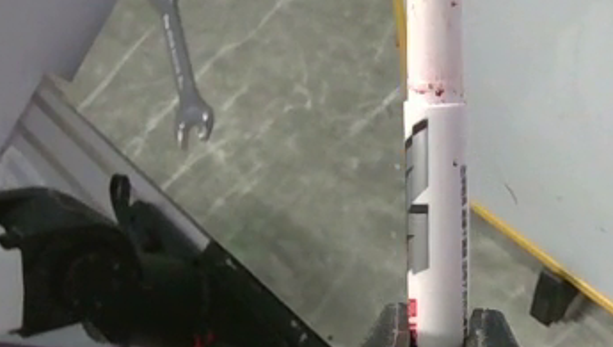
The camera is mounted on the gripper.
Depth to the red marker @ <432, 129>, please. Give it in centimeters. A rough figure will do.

About 12 cm from the camera.

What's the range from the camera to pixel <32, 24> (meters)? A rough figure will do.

It's about 0.74 m away.

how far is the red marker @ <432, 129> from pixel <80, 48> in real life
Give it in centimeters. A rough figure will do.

Around 70 cm, point to point.

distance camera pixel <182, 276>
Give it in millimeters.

It's roughly 532 mm from the lens.

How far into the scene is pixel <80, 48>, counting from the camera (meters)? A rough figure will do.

It's 0.77 m away.

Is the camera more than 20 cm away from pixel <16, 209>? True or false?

true

